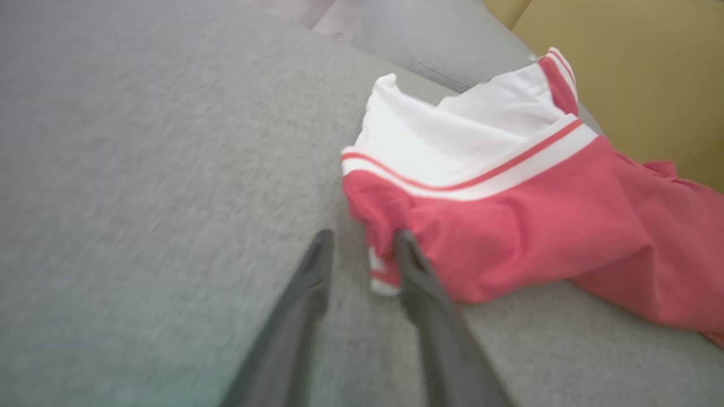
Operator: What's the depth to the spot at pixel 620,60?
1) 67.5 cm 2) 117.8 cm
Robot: 1
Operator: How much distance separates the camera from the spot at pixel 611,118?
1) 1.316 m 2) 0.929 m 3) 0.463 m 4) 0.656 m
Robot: 4
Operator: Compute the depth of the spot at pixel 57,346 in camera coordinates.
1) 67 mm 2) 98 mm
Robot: 1
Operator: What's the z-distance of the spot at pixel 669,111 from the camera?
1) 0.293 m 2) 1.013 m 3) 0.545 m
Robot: 3
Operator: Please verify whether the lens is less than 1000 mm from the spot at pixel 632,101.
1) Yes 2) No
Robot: 1
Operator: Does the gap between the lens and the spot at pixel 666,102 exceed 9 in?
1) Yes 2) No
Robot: 1
